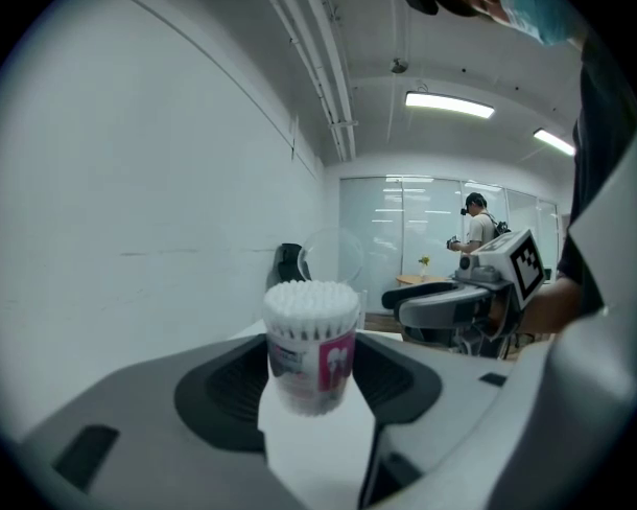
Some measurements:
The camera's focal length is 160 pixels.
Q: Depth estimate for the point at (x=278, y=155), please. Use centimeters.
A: 120.8cm
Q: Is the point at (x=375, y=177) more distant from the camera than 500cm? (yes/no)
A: no
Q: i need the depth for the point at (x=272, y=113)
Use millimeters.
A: 1046mm
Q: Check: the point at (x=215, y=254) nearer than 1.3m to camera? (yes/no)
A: yes
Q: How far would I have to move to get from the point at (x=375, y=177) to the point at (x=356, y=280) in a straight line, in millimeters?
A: 1835mm
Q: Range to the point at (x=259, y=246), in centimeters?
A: 105.2cm
